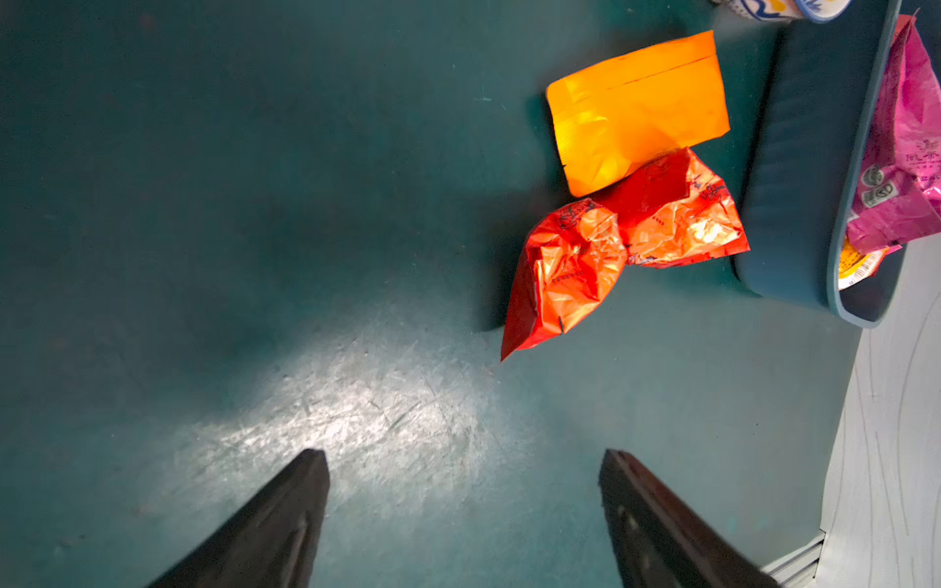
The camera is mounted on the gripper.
[request] Robot, how far forward along the gripper's pointing direction is the orange tea bag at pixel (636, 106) from your fingertips?
1: 5 centimetres 2: 13 centimetres 3: 8 centimetres 4: 3 centimetres
[reply] 2
[request] vertical offset, wrist-cam image, gripper line to the orange tea bag
1: down 9 centimetres 2: up 9 centimetres
[reply] 2
[request] Tell me whether the orange tea bag sits left of the fingers.
1: Yes 2: No
[reply] 2
